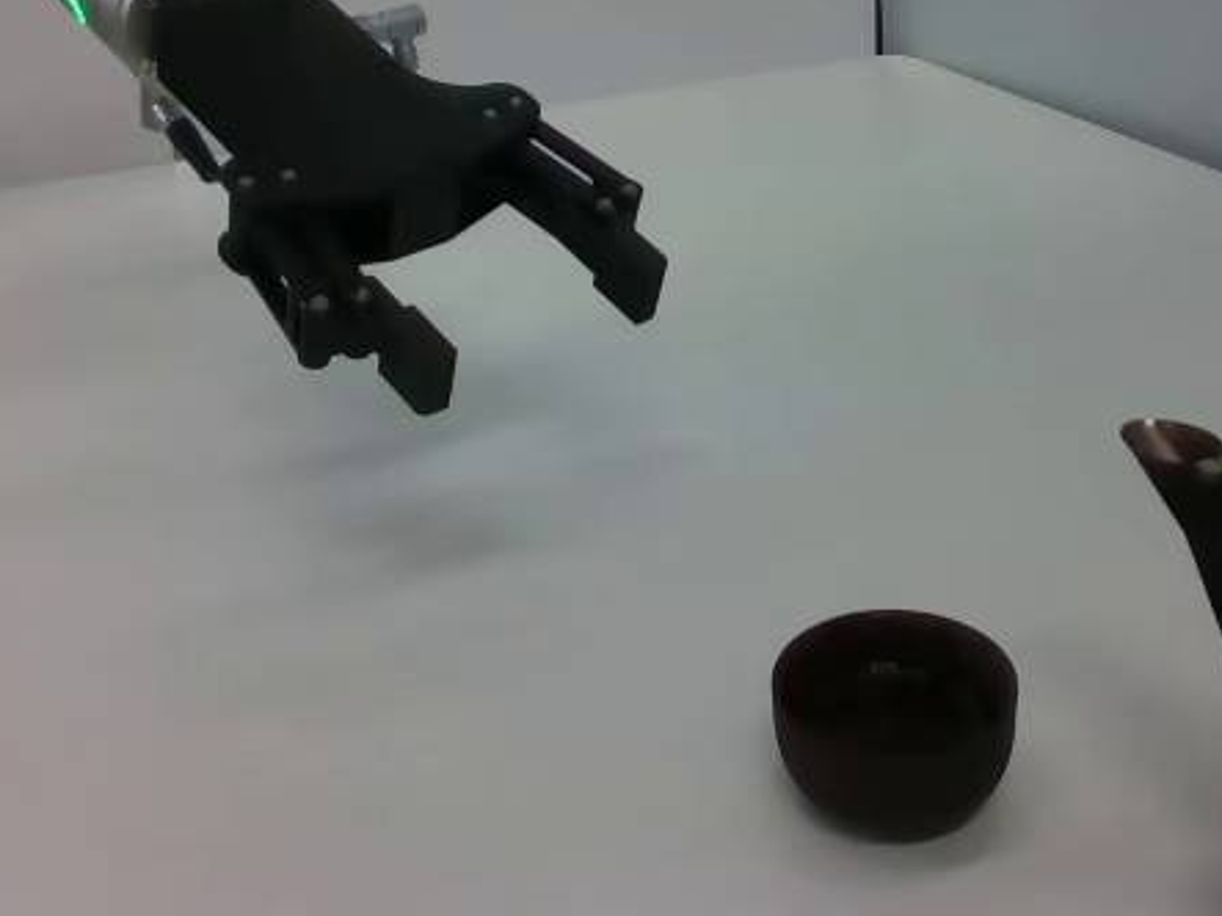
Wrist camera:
the teacup grip opening ... 5 centimetres
